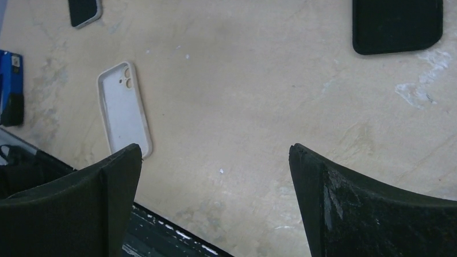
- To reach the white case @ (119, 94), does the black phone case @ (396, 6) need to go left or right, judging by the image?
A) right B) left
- B) left
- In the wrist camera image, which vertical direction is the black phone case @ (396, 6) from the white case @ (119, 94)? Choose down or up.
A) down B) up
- B) up
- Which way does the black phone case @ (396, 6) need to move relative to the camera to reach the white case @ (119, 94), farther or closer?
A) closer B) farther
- B) farther
